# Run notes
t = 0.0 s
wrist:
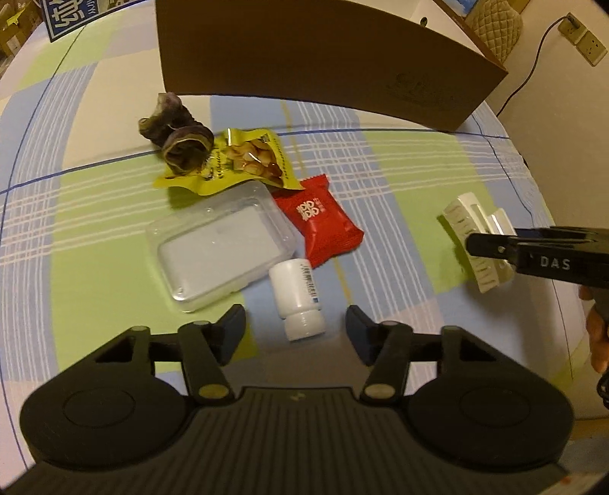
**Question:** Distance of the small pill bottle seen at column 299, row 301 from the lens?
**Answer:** 16.5 cm

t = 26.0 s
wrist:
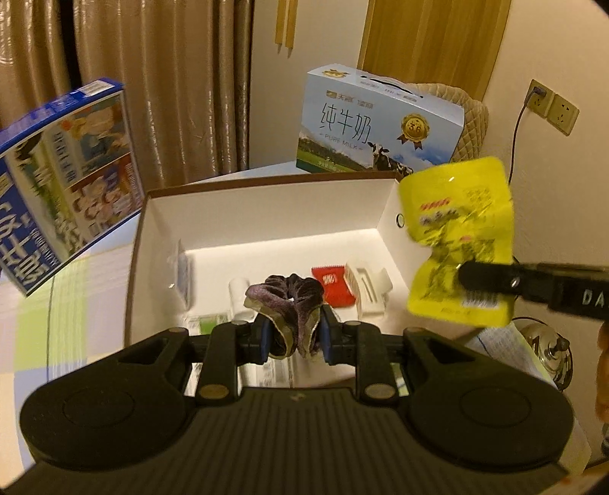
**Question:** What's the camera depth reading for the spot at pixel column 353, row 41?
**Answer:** 47.5 cm

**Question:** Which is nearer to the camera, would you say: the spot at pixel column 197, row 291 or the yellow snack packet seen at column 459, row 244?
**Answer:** the yellow snack packet seen at column 459, row 244

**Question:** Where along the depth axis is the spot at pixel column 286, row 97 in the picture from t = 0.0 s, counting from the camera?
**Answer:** 25.5 cm

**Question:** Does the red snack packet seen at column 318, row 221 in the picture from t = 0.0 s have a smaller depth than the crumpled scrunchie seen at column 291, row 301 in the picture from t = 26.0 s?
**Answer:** no

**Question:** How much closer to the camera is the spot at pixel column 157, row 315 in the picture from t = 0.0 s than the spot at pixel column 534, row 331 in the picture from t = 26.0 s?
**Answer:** 35.7 cm

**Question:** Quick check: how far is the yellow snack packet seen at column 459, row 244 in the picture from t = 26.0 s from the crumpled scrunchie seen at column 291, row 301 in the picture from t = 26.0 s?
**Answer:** 11.2 cm

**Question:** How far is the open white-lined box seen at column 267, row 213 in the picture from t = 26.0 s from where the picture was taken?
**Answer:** 38.0 cm

